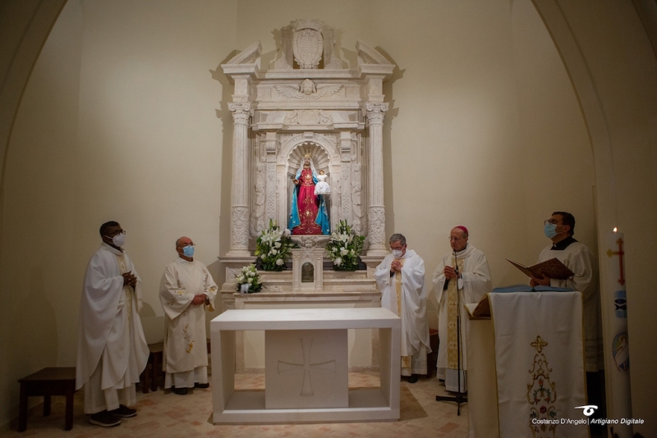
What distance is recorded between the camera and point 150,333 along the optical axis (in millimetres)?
7055

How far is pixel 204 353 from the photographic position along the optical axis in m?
5.87

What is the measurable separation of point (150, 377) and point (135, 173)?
315cm

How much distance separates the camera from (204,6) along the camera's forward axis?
808 cm

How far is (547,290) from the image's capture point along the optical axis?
335cm

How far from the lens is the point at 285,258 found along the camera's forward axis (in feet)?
24.1

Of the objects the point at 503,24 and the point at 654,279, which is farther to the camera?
the point at 503,24

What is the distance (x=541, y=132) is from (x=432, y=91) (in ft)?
6.67

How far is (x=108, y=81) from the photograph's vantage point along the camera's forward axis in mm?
7027

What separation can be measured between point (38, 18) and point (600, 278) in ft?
15.5

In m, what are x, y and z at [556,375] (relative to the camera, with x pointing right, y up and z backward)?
(1.66, -1.14, -3.28)

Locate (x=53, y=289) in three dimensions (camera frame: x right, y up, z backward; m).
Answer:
(-3.55, -0.92, -5.83)

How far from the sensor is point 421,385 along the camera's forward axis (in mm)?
5910

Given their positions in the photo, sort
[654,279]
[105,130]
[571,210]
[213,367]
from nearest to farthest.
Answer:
[654,279] < [213,367] < [571,210] < [105,130]

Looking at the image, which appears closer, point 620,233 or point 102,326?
point 620,233

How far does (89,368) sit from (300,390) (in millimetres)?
2130

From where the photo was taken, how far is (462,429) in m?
4.29

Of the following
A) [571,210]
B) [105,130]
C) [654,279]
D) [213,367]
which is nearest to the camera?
[654,279]

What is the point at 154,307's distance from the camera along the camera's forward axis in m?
7.16

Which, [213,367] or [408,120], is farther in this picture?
[408,120]

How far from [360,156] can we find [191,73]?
3.26m

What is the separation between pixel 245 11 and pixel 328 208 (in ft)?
13.1

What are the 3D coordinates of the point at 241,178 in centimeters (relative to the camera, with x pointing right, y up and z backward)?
(-146, 68, -759)
